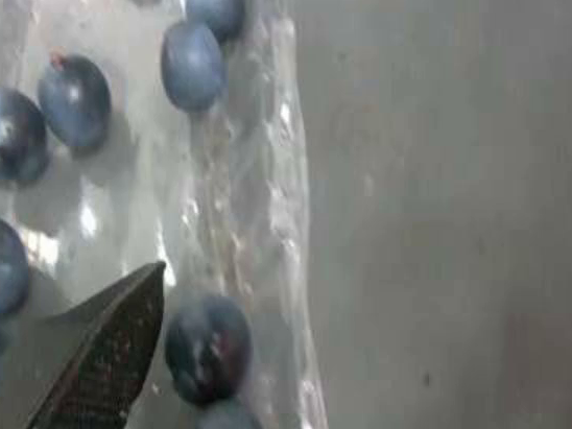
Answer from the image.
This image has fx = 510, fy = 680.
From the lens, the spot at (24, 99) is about 15 centimetres away.
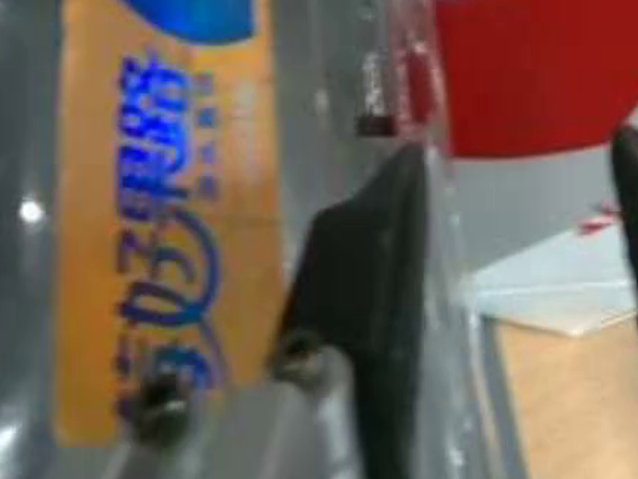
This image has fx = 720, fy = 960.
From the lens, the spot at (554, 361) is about 36 centimetres away.
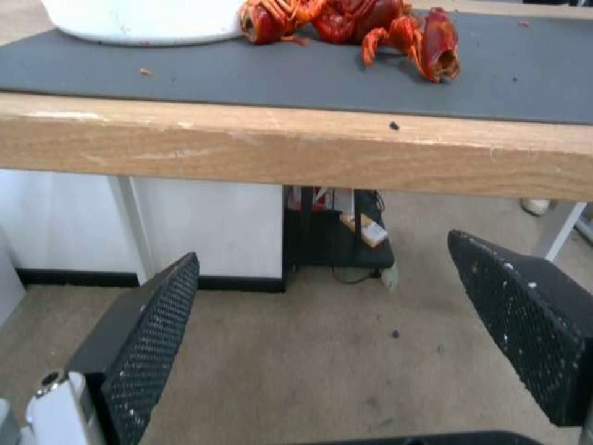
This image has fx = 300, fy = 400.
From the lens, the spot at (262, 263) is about 106 centimetres away.
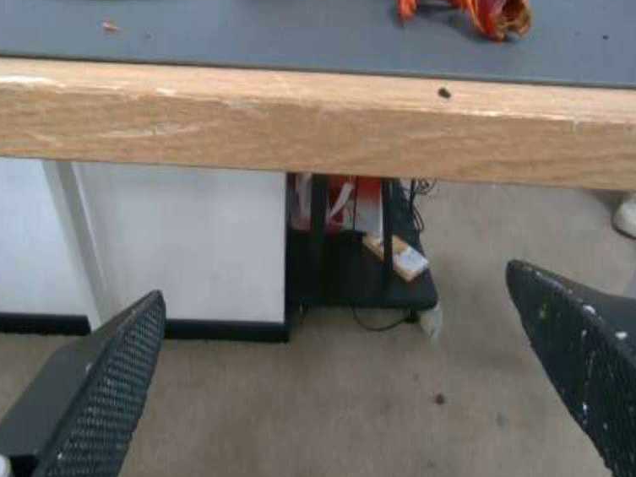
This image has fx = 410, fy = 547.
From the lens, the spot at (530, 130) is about 15 centimetres away.
